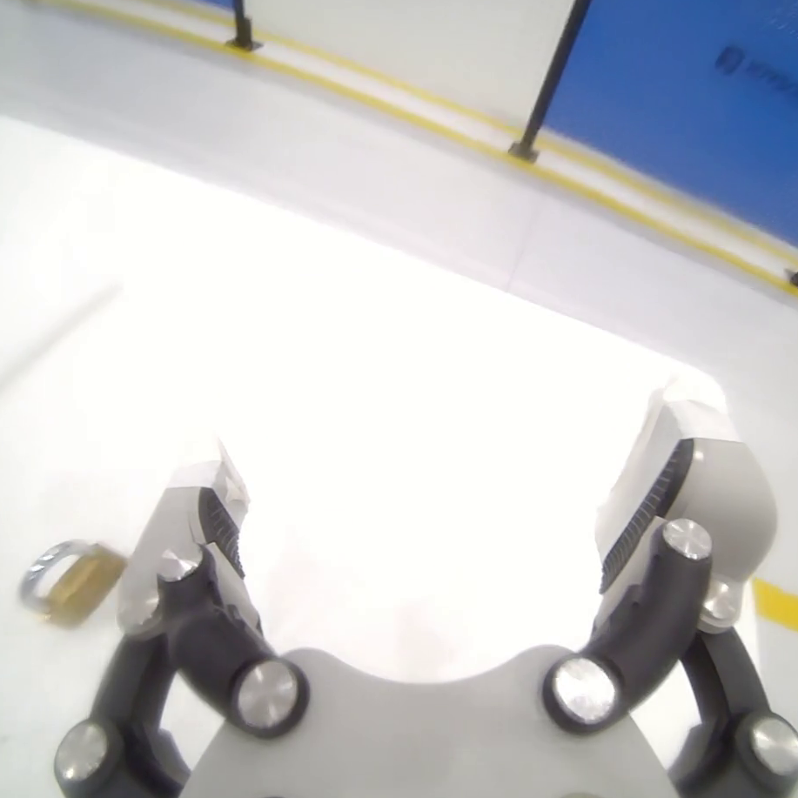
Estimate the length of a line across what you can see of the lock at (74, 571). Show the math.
Real span ≈ 4.1 cm
Endpoints: (43, 615), (95, 544)
Apparent span = √((95 - 43)² + (615 - 544)²) = 88 px
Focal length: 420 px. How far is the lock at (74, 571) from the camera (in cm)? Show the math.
Depth = focal length × real span / apparent span = 420 × 4.1 / 88 = 19.6 cm
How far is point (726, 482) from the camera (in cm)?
7.8
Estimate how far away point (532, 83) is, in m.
1.705
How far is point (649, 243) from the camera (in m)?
1.769
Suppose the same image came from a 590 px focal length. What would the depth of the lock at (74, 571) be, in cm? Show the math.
Depth = focal length × real span / apparent span = 590 × 4.1 / 88 = 27.5 cm
